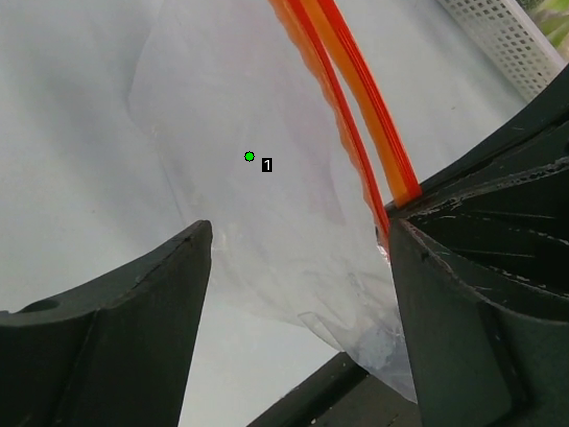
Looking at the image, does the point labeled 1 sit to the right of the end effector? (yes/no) no
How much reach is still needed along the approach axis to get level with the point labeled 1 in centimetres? 19.0
